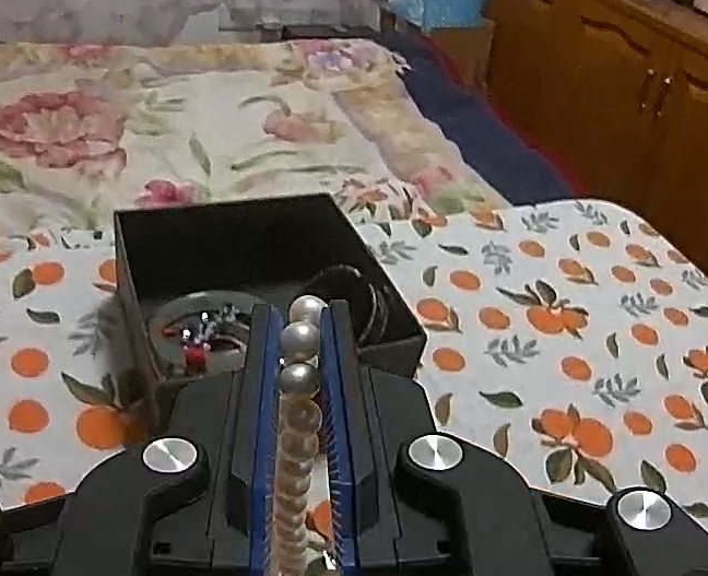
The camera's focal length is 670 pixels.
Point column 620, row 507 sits 7.4 cm from the camera.
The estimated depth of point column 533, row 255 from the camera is 49.1 cm.
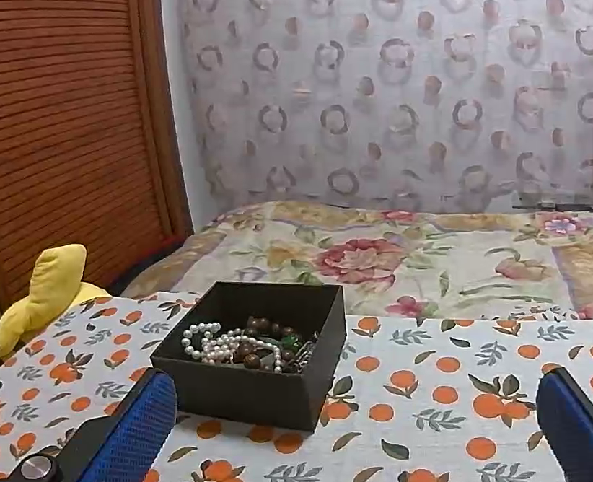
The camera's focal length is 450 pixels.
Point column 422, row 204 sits 218.0 cm from the camera.
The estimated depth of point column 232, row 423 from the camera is 33.0 cm.
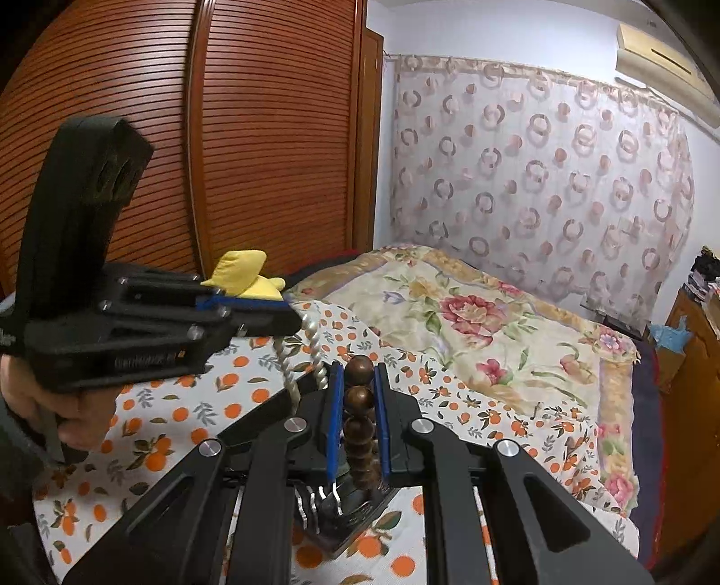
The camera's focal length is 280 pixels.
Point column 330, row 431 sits 7.9 cm from the camera.
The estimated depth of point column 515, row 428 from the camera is 50.9 cm.
